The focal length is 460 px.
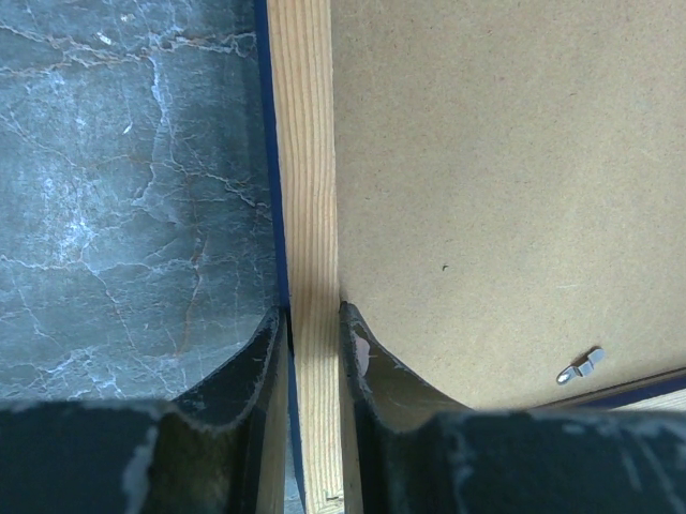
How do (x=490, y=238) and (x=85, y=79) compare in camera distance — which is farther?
(x=490, y=238)

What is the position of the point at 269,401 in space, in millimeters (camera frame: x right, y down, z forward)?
(-13, 25, 78)

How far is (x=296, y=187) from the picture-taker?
0.127 meters

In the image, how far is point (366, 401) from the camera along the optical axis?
7.4 centimetres

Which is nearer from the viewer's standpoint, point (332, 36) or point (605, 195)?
point (332, 36)

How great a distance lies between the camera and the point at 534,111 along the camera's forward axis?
0.491 ft

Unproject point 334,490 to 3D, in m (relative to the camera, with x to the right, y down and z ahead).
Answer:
(-0.003, 0.090, 0.176)

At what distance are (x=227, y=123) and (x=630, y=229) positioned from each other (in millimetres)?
154

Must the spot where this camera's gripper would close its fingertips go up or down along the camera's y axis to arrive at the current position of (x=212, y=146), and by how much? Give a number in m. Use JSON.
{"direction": "up", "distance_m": 0.050}

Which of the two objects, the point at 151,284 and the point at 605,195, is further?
the point at 605,195

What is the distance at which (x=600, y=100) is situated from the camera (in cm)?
15.5

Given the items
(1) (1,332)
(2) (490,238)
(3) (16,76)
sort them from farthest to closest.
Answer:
1. (2) (490,238)
2. (1) (1,332)
3. (3) (16,76)

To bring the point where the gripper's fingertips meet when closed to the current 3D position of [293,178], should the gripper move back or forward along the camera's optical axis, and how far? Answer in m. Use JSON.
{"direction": "back", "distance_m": 0.023}

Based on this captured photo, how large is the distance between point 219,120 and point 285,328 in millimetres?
60

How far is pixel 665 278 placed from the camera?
19.8cm

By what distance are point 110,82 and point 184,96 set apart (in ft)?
0.060

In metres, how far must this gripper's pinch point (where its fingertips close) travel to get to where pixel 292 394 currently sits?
0.029

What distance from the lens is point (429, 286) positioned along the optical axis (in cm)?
16.3

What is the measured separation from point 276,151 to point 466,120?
6.1 centimetres

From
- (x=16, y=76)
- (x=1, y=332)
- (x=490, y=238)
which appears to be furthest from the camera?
(x=490, y=238)

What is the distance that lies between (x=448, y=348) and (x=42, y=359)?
13.8cm

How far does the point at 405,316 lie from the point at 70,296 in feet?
0.354

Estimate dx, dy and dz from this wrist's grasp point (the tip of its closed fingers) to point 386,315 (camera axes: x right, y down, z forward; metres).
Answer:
(0.024, 0.001, 0.014)

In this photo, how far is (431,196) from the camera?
0.150 metres

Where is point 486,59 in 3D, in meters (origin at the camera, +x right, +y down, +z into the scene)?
(0.042, -0.058, 0.138)

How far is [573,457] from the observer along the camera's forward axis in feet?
0.107

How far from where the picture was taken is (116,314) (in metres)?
0.137
